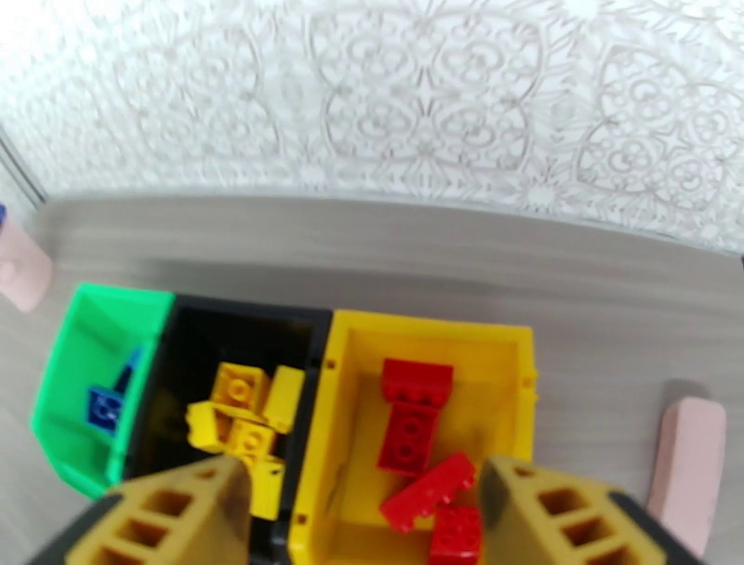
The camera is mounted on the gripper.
**Question:** To slide the green bin at (110,321) toward the centre of the photo, which side of it should you push on, left or right?
(A) right
(B) left
**Answer:** (B) left

**Question:** Which half, top or bottom, does the green bin at (110,321) occupy after the frame is given a three-quarter turn clockwise?
(A) bottom
(B) top
**Answer:** (A) bottom

